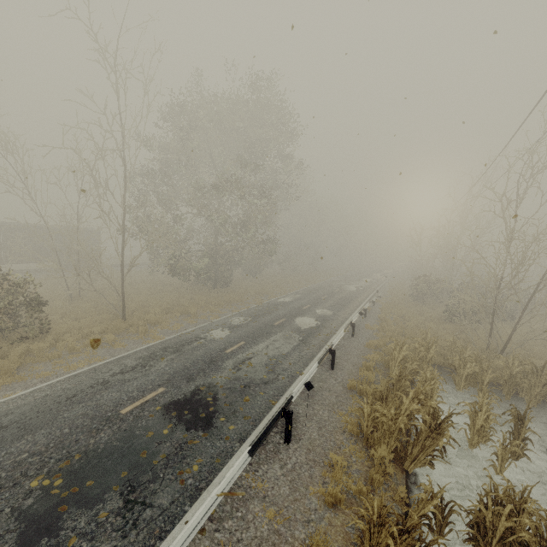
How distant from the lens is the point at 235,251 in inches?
1107

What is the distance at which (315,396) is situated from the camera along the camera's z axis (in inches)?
387

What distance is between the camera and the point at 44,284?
24453 millimetres

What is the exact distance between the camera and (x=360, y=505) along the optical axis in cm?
580

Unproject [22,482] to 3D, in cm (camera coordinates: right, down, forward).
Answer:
(-505, 421, 551)

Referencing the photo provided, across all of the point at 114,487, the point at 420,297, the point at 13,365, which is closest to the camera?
the point at 114,487

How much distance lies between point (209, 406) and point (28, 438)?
4369mm

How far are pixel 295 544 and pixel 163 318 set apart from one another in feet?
49.1

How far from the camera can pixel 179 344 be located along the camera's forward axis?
1301 centimetres

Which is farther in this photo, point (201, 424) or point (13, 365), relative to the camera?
point (13, 365)

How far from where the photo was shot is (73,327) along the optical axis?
1457 cm

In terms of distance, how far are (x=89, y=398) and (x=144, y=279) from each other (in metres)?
23.9

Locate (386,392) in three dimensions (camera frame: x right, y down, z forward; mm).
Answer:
(3410, 3590, 8234)

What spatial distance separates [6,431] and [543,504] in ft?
43.6

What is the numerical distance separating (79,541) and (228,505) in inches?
101

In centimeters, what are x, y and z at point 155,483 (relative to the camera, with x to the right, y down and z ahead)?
(-249, 441, 575)

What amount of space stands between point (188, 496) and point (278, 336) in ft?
31.5

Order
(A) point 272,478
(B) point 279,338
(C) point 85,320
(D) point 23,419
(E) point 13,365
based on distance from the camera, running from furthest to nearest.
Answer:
(C) point 85,320
(B) point 279,338
(E) point 13,365
(D) point 23,419
(A) point 272,478

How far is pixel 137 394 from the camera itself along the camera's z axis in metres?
8.73

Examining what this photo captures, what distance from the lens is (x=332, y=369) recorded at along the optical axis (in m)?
11.9

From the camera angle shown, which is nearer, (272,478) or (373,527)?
(373,527)

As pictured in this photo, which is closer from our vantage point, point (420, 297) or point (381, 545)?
point (381, 545)
